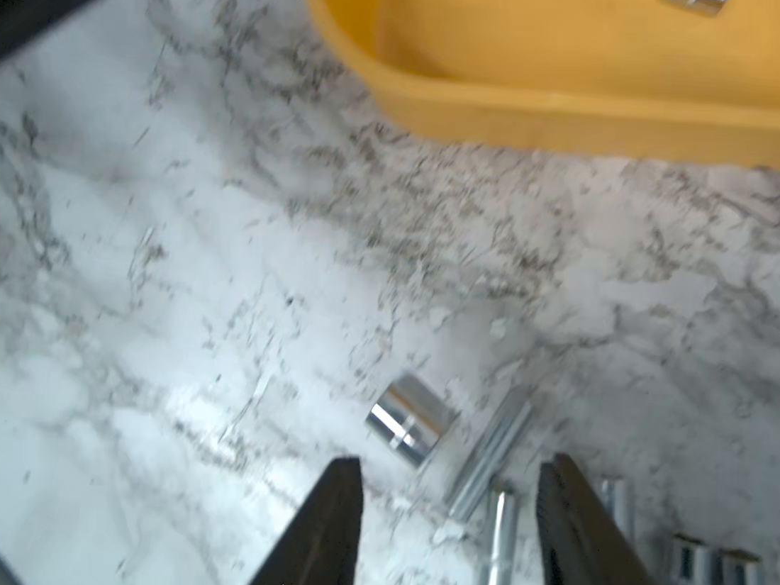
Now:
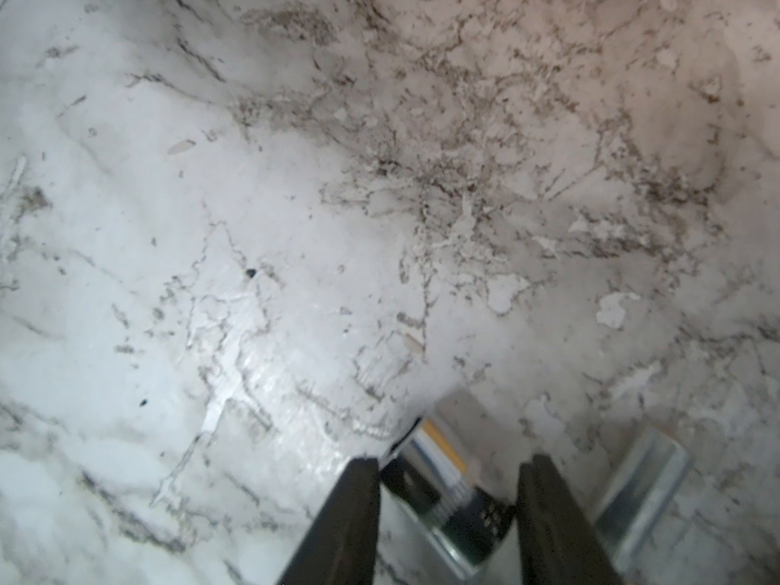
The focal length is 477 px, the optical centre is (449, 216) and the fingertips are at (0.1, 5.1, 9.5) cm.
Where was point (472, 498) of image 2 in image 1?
[413, 429]
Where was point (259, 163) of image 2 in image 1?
[298, 236]
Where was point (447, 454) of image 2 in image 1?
[401, 409]
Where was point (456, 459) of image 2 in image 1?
[406, 412]
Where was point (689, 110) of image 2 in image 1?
[544, 217]
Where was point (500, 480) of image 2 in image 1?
[430, 424]
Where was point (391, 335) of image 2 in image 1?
[372, 339]
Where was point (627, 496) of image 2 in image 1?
[498, 433]
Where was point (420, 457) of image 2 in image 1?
[386, 411]
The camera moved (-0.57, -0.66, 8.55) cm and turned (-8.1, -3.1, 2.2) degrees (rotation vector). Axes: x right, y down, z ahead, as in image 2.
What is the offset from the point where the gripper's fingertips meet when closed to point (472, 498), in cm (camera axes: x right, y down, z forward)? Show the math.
Same point in image 1: (413, 429)
Lens distortion: small
Corrected for the turn = (413, 429) rotated by (8.1, 3.1, -2.2) degrees = (447, 353)
Shift in y = 353 - 498 = -145 px
Pixels from centre = 353 - 216 = 137 px
Depth = (focal length × move down - pixels from centre × move ahead) / shift = (477 × (-0.66) - 137 × 8.55) / (-145) = (-314.82 - 1171.35) / (-145) = -1486.17 / (-145) = 10.2 cm
Right of the camera ≈ 0.5 cm
Down from the camera ≈ 5.6 cm
From the fingertips = (right, down, depth) - fingertips = (0.5, 5.6, 10.2) - (0.1, 5.1, 9.5) = (0.4, 0.5, 0.7) cm
Between the fingers? yes
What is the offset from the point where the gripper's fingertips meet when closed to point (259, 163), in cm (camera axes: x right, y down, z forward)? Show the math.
Same point in image 1: (298, 236)
Lens distortion: small
Corrected for the turn = (298, 236) rotated by (8.1, 3.1, -2.2) degrees = (325, 174)
Shift in x = 325 - 259 = 66 px
Pixels from centre = 325 - 449 = -124 px
Depth = (focal length × move right - pixels from centre × move ahead) / shift = (477 × (-0.57) - (-124) × 8.55) / 66 = (-271.89 - (-1060.2)) / 66 = 788.31 / 66 = 11.9 cm
Right of the camera = (x - centre x) × depth / focal length = (259 - 449) × 11.9 / 477 = -4.7 cm
Down from the camera = (y - centre y) × depth / focal length = (163 - 216) × 11.9 / 477 = -1.3 cm
From the fingertips = (right, down, depth) - fingertips = (-4.7, -1.3, 11.9) - (0.1, 5.1, 9.5) = (-4.8, -6.4, 2.4) cm
Between the fingers? no
